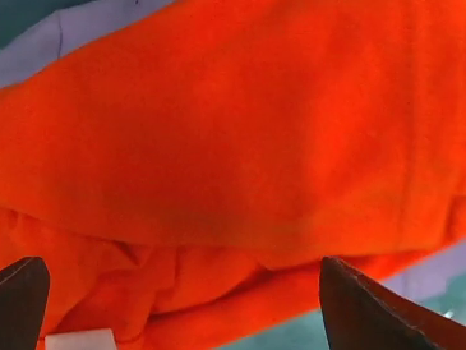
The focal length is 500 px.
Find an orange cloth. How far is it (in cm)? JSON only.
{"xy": [351, 97], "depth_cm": 16.6}
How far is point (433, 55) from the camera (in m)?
0.16
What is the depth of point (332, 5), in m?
0.16
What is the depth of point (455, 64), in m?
0.16
